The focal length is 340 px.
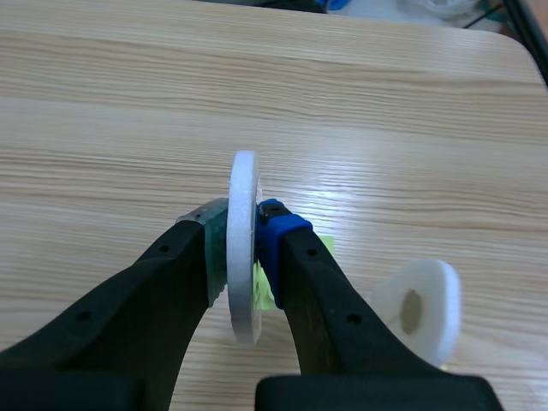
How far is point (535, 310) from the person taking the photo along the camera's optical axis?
22.2 cm

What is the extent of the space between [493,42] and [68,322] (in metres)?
0.452

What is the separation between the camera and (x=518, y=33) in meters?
0.397

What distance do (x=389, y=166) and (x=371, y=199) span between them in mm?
37

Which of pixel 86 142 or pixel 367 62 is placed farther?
pixel 367 62

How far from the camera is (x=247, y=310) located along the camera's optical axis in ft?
0.326

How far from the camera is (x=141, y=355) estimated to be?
0.231 feet

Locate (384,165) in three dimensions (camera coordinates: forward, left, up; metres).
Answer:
(0.268, -0.085, 0.030)

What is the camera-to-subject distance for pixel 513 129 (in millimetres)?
300

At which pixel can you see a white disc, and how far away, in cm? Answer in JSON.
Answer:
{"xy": [244, 175], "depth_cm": 10.2}

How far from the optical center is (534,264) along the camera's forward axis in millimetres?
238

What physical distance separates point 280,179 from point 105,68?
186 millimetres

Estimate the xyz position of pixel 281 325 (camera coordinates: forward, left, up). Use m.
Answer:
(0.203, -0.002, -0.074)

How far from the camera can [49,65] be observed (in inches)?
11.20

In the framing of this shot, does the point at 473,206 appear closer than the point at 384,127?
Yes

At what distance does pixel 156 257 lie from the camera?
84 mm

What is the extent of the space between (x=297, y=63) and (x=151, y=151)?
6.29 inches
